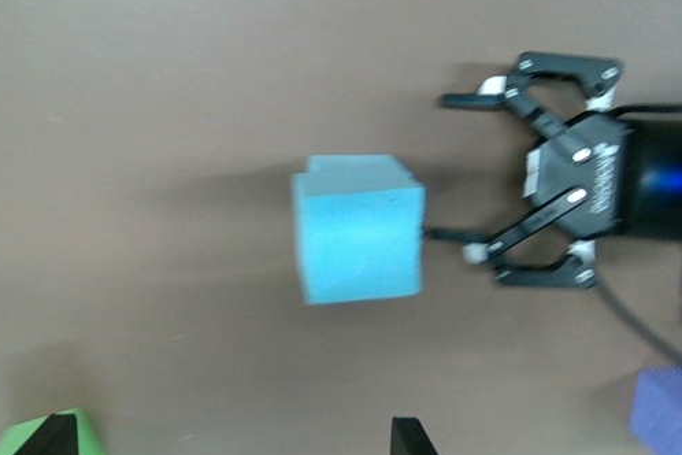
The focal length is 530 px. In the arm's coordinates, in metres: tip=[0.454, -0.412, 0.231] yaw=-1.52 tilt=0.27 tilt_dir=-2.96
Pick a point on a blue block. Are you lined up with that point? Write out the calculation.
Blue block: pixel (358, 204)
Where the gripper would land: (242, 197)
Offset right in the picture ~ 0.062 m
Offset up in the picture ~ 0.028 m
Picture right, in the arm's axes = (cos(yaw), sin(yaw)) = (cos(-1.52), sin(-1.52)) = (0.051, -0.999)
Picture up, in the arm's axes = (-sin(yaw), cos(yaw)) = (0.999, 0.051)
Move = offset right * picture right + offset up * picture up = 0.062 * (0.051, -0.999) + 0.028 * (0.999, 0.051) = (0.031, -0.061) m
Goal = tip + move = (0.454, -0.412) + (0.031, -0.061) = (0.485, -0.473) m
Length of the move = sqrt(0.031**2 + (-0.061)**2) = 0.068 m
Lined up (within 0.02 m)? 0.068 >= 0.02, so no
